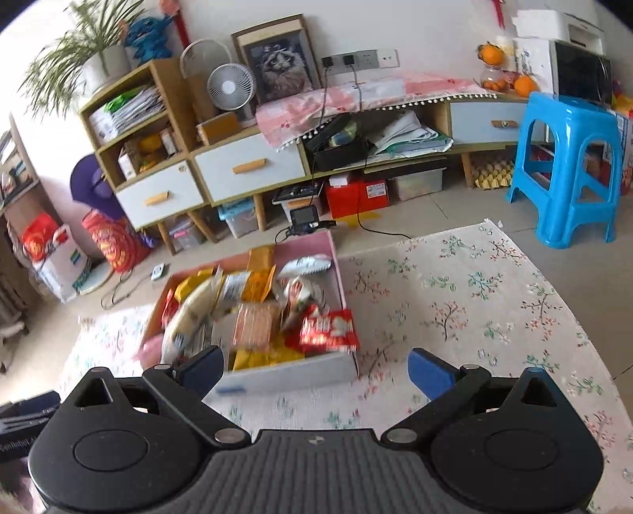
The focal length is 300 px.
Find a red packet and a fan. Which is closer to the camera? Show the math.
Red packet: at (324, 332), depth ≈ 24.6 cm
Fan: at (232, 82), depth ≈ 84.4 cm
Compare the depths: 24.6 < 84.4
Closer to the camera: red packet
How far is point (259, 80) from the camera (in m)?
0.952
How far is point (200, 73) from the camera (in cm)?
82.2
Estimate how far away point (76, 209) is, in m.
1.222
